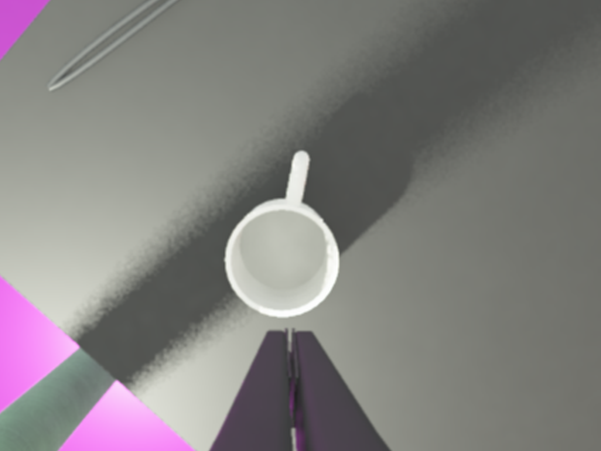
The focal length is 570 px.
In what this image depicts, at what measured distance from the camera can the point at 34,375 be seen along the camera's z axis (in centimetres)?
114.8

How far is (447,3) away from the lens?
431 millimetres

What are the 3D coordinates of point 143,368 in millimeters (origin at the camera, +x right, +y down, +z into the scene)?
(-127, 115, 452)

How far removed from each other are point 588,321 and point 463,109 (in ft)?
0.628

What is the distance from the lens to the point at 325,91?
43.5 centimetres

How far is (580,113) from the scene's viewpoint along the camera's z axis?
441 mm

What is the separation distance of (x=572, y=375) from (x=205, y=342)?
28.9 centimetres

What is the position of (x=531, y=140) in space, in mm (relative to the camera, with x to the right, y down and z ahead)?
(174, -64, 442)

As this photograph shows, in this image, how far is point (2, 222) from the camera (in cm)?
43.9

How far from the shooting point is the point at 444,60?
1.427 feet

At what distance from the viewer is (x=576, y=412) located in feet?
1.517

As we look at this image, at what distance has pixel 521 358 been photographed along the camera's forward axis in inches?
18.01
